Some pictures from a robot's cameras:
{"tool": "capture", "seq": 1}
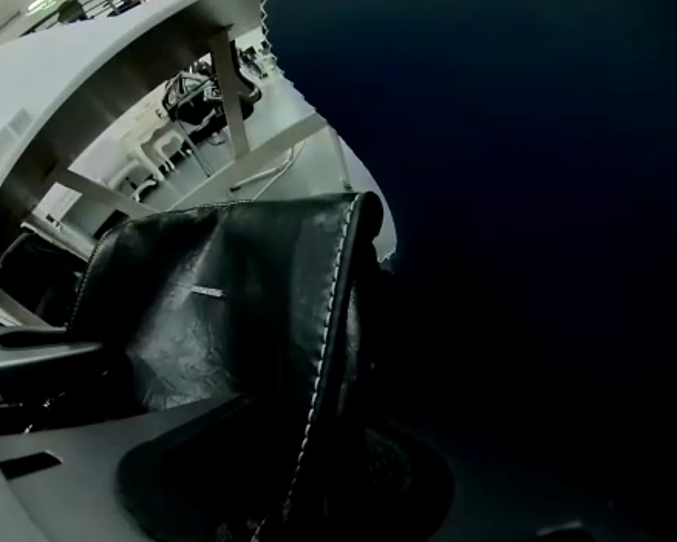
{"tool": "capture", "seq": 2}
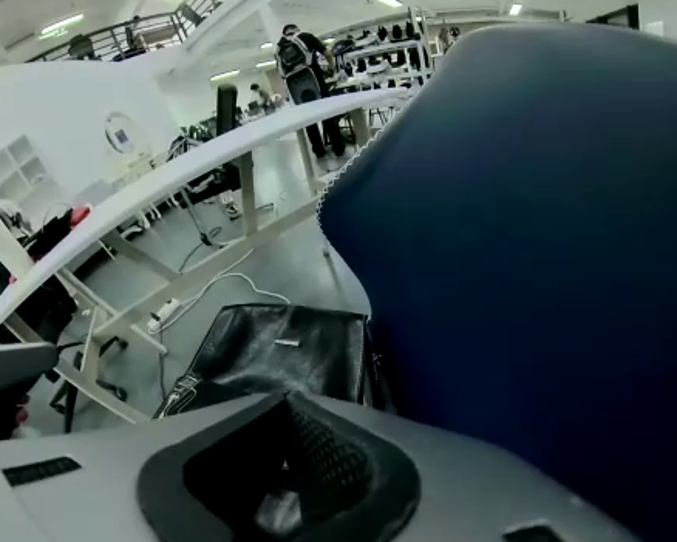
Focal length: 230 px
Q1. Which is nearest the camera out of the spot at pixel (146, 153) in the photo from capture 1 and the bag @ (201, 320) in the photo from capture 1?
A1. bag @ (201, 320) in the photo from capture 1

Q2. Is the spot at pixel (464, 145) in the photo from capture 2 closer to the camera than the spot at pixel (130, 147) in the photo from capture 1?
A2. yes

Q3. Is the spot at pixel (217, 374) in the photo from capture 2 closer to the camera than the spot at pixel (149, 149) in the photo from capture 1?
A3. yes

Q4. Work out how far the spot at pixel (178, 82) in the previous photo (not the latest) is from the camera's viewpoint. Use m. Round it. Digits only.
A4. 0.9

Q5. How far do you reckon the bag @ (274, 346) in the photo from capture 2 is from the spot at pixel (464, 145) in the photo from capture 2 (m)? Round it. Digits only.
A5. 0.3

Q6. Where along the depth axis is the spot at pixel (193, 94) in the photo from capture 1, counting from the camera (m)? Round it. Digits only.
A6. 0.9

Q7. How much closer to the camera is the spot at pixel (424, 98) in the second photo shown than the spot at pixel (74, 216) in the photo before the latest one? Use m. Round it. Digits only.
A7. 1.6

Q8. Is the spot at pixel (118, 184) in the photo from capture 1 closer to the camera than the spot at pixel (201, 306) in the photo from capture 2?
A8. no

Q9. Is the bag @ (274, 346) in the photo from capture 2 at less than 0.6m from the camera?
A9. yes

